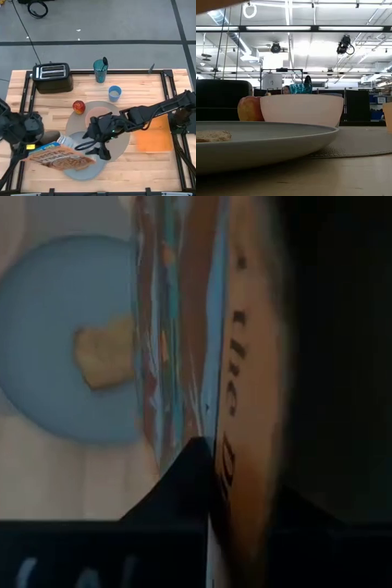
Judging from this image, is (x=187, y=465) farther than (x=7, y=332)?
No

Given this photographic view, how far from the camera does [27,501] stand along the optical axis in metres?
0.389

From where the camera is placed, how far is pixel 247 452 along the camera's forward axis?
70 mm

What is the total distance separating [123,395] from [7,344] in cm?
14.6

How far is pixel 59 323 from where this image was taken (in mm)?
422

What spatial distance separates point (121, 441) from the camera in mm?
422

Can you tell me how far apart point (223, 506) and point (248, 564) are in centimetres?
1.7

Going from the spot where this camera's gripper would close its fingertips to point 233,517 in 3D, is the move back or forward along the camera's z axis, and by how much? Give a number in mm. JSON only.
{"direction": "back", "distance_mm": 35}

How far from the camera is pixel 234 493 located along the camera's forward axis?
74 millimetres

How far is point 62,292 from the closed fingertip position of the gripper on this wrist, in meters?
0.388

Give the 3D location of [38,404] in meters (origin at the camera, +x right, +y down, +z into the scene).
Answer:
(-0.180, 0.014, 0.394)

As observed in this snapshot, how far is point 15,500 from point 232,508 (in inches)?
15.23

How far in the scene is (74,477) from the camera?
411 mm

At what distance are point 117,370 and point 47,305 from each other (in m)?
0.116

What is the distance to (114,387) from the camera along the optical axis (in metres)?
0.433

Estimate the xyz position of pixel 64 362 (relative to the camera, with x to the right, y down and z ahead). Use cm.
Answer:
(-15.8, -3.5, 41.7)

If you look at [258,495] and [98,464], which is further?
[98,464]

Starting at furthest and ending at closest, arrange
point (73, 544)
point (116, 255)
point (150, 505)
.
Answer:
point (116, 255) > point (150, 505) > point (73, 544)

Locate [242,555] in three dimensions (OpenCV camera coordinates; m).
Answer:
(0.009, 0.032, 0.070)

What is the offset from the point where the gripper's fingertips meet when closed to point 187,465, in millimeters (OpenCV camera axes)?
(-7, -3, -26)

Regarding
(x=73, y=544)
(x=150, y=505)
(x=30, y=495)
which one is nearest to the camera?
(x=73, y=544)

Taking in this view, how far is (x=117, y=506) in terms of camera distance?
0.425m

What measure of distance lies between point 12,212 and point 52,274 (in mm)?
90

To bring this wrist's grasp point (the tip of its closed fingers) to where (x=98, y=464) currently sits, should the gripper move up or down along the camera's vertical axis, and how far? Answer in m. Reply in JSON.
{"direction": "down", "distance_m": 0.068}

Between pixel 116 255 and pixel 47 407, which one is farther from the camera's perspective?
pixel 116 255

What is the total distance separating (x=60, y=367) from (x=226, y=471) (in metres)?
0.379

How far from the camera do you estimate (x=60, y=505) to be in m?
0.402
